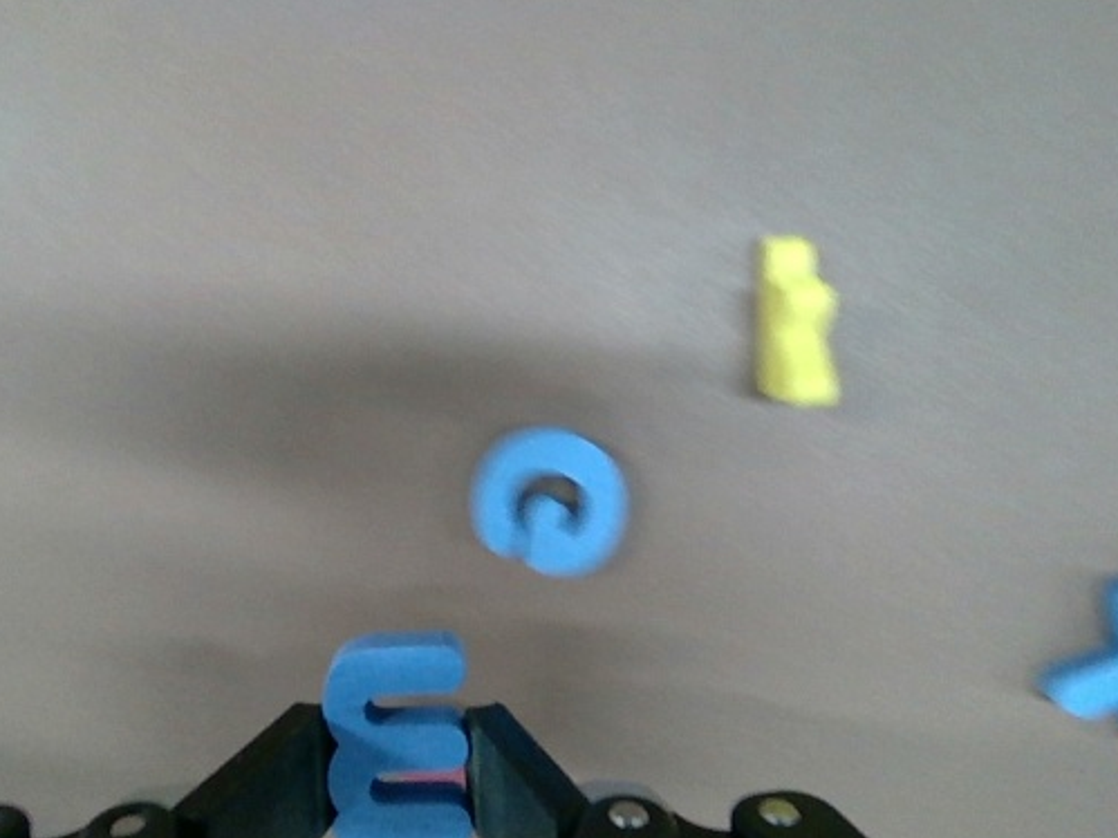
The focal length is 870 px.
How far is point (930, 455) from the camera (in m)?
0.185
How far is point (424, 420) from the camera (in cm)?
19.5
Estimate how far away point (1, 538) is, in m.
0.209
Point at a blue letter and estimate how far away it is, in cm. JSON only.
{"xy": [393, 742], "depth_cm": 14.5}
